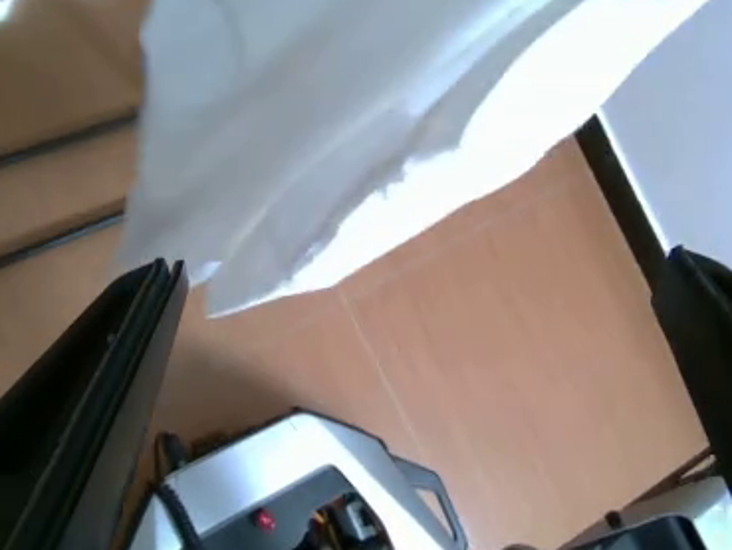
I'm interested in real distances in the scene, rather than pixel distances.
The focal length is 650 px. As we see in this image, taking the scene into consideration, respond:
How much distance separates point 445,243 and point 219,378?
615 mm

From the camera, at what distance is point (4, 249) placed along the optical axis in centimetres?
113.1

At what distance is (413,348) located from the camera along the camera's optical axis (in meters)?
1.434

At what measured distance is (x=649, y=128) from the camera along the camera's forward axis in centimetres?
160.6

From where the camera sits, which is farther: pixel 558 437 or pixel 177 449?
pixel 558 437

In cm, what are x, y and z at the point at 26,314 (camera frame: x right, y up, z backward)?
(-59.0, -7.0, -112.6)

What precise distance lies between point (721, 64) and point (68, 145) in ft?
4.422

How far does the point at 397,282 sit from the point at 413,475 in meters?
0.452

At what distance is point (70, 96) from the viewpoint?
4.068 ft

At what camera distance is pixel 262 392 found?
127.0 centimetres

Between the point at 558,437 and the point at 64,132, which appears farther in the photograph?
the point at 558,437

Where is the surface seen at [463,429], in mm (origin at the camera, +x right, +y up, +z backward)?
(214, -347, -1438)

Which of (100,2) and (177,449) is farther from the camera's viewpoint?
(100,2)

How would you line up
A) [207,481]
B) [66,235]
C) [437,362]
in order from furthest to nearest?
1. [437,362]
2. [66,235]
3. [207,481]

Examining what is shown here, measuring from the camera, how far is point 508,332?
1550 mm

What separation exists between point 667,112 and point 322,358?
1.003m

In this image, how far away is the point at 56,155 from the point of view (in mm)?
1203

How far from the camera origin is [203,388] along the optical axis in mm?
1225

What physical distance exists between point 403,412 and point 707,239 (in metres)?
0.873

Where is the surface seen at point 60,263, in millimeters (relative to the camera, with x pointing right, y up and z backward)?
(-549, 20, -1169)

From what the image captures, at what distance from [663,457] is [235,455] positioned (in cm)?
121.2

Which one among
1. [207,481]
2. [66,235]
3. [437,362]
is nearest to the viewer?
[207,481]

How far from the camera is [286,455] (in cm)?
101.8
